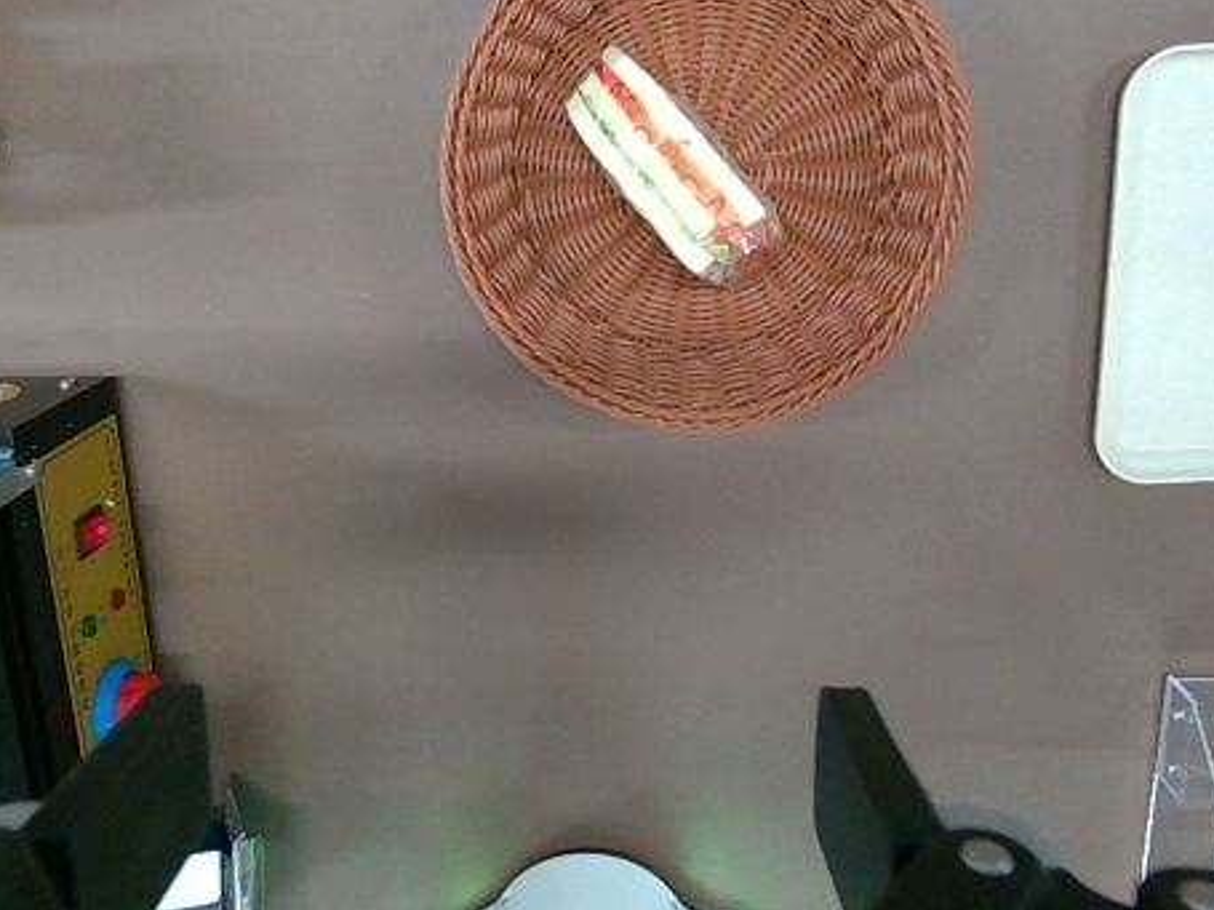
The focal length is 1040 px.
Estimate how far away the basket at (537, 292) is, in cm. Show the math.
True span ≈ 29.1 cm
Opposite edges: (441, 160), (972, 160)
Apparent span = 972 − 441 = 531 px
Depth = focal length × true span / apparent span = 1040 × 29.1 / 531 = 57.0 cm
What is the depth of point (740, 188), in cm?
51.0
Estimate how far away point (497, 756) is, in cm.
74.0
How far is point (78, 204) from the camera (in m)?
0.651
